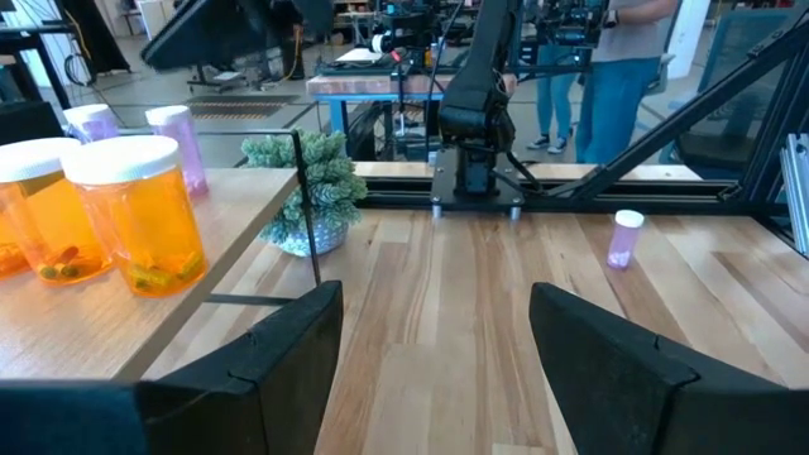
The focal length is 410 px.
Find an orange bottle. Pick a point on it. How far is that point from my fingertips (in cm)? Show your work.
Where the fingertips would meet: pixel (445, 302), depth ≈ 11.0 cm
Orange bottle: pixel (46, 219), depth ≈ 19.9 cm
Ahead = object depth − fingertip depth = 19.9 − 11.0 = 8.9 cm
Right of the fingertips ≈ -18.8 cm
Down from the fingertips ≈ -2.5 cm
Straight-line distance = √(ahead² + right² + down²) = √(8.9² + (-18.8)² + (-2.5)²) = 20.9 cm
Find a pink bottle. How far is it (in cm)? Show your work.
Position in the image: (627, 216)
Edge pixels: (613, 267), (631, 211)
Size in the image = √((631 − 613)² + (267 − 211)²) = 59 px
Actual size ≈ 6.5 cm
Distance = focal length × actual size / size in the image = 410 × 6.5 / 59 = 45.2 cm
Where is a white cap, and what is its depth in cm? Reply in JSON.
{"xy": [128, 158], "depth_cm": 17.6}
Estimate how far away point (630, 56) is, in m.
1.33
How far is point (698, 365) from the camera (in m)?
0.06
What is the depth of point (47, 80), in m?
3.48
